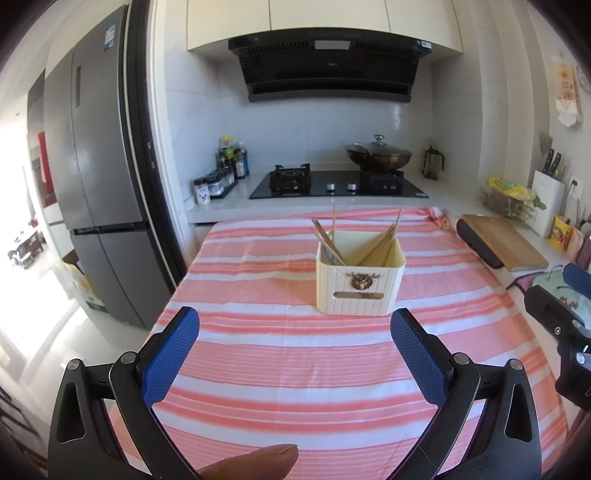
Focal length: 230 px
(1) dist the chopsticks seen at column 380, row 242 to the cream utensil holder seen at column 359, row 281, in centimeters? Just the number.
Solution: 12.1
(2) How far from the camera would you say the chopsticks seen at column 380, row 242 is, in centimeters? Just the number.
Solution: 45.1
(3) How far away from the viewer does point column 362, row 65 sit, in centimeters? Just the number.
Solution: 81.1
(4) If I'm looking through this camera, how far away is the cream utensil holder seen at column 359, row 281, in centimeters? Just the number.
Solution: 37.7
(5) I'd like the distance from the camera to point column 161, row 174. Measure in centimeters. Just the number.
Solution: 68.9
(6) Please tell me whether point column 413, row 218 or point column 352, row 243 is farther from the camera.
Solution: point column 413, row 218
